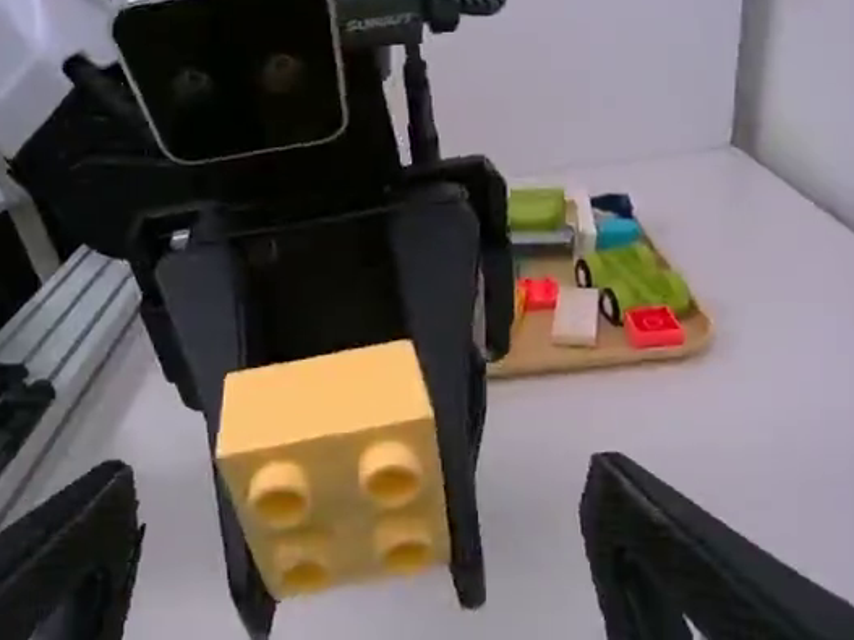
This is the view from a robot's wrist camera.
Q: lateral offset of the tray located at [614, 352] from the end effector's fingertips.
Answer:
18.4 centimetres right.
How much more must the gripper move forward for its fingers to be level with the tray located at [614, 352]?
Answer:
Around 31.6 centimetres.
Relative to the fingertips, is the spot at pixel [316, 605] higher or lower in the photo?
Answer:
Lower.
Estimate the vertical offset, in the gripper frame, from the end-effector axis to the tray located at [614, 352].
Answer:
19.0 centimetres down.
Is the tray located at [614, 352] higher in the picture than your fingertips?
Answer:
Yes.
